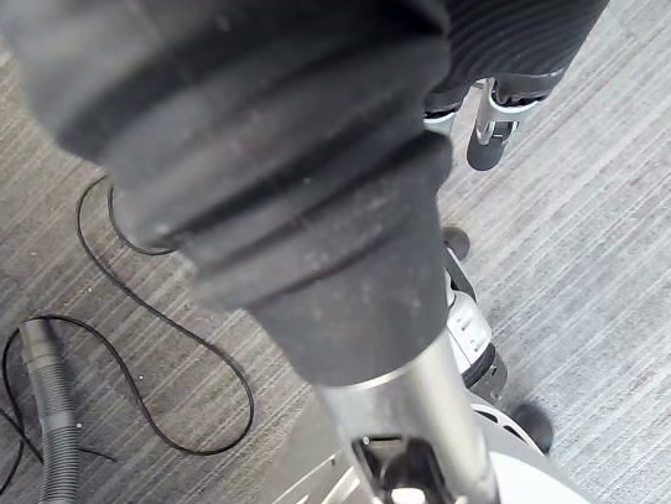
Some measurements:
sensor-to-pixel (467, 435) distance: 7 cm
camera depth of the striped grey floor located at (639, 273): 54 cm
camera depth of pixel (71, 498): 46 cm
